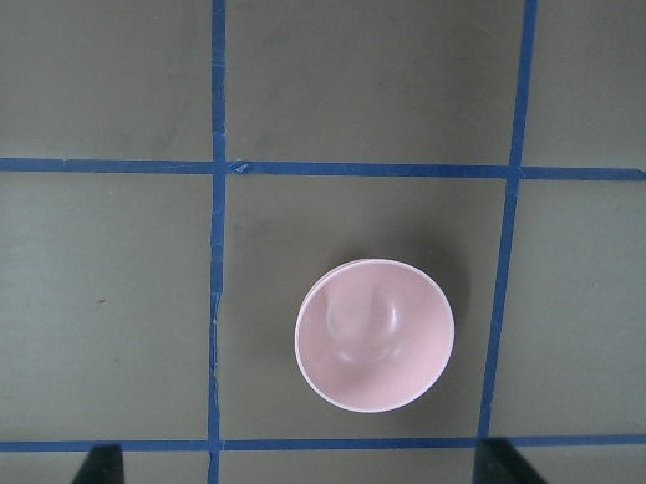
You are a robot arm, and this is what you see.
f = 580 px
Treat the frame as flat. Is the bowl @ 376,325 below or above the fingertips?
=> Above.
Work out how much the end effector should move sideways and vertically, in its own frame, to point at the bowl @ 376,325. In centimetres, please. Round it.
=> Right: 9 cm and down: 4 cm.
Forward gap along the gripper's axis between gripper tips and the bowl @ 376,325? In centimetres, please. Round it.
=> 32 cm.
